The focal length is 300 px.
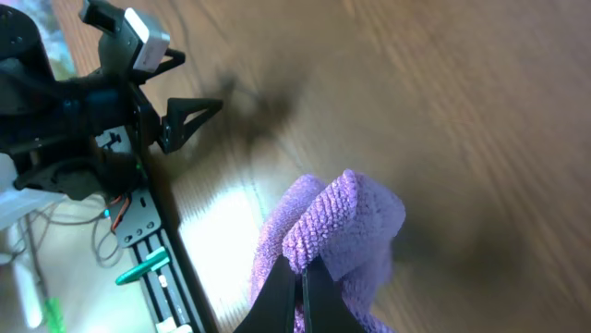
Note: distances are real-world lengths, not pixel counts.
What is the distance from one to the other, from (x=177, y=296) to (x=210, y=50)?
0.37 meters

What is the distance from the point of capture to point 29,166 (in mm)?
286

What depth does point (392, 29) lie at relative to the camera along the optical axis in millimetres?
437

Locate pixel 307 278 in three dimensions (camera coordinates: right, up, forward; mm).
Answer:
(4, -29, 77)

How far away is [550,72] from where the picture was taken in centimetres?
38.2

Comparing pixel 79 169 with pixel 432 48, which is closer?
pixel 79 169

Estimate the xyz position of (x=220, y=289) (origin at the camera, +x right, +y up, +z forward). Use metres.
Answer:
(-0.097, -0.167, 0.400)

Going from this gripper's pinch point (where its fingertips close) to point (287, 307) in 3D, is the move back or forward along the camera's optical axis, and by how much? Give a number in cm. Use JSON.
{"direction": "back", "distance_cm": 3.0}

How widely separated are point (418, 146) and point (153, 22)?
1.098 ft

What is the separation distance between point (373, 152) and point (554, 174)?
213 millimetres

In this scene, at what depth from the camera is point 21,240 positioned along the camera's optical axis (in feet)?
1.55

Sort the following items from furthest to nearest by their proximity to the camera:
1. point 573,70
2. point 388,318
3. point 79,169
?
point 573,70 → point 388,318 → point 79,169

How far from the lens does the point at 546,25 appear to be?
15.63 inches

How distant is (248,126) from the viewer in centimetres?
44.6

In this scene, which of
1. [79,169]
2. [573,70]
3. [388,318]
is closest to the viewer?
[79,169]

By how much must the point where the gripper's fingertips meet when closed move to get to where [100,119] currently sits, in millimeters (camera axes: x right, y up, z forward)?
(-190, 80, 199)

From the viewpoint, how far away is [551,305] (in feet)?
1.07

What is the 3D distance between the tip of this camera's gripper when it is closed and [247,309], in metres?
0.34

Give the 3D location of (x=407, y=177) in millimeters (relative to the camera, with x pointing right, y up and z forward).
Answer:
(149, -15, 387)

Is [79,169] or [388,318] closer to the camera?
[79,169]

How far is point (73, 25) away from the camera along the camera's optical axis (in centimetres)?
56.7

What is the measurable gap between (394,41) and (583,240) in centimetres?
33.4

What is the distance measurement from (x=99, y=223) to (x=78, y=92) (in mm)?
251

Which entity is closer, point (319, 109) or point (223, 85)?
point (319, 109)

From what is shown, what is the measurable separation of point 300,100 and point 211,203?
0.647 feet

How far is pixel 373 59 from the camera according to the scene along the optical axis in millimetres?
432

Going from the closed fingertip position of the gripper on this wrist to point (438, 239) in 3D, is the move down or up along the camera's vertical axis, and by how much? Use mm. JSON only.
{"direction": "down", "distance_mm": 55}
